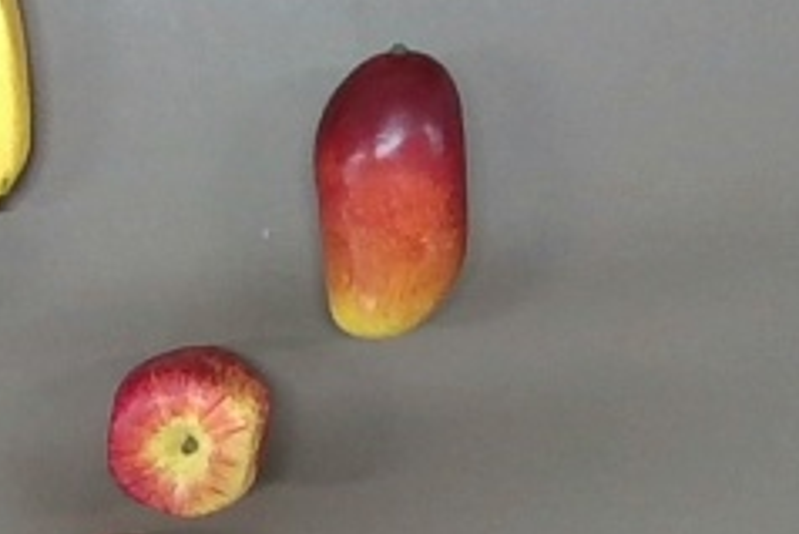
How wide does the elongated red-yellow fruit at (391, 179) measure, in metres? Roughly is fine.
The elongated red-yellow fruit at (391, 179): about 0.06 metres.

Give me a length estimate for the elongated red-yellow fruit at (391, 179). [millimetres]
That's around 116 millimetres.

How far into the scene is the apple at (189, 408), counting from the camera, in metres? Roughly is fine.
Approximately 0.54 metres.

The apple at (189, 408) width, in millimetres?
Looks like 63 millimetres.

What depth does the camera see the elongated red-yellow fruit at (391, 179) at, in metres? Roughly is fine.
0.52 metres, roughly.

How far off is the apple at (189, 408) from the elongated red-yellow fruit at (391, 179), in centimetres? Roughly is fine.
Roughly 13 centimetres in a straight line.

